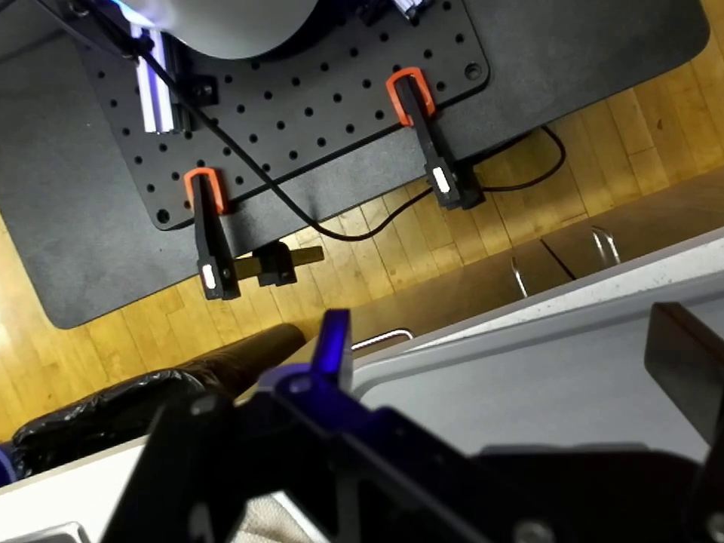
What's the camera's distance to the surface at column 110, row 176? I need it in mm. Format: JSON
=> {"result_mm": 495}
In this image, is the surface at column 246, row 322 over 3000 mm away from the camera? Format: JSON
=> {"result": false}
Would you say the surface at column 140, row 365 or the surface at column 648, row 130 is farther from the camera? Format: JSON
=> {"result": "surface at column 140, row 365"}
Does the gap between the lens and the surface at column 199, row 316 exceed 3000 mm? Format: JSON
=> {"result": false}
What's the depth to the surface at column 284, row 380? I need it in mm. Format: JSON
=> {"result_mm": 119}
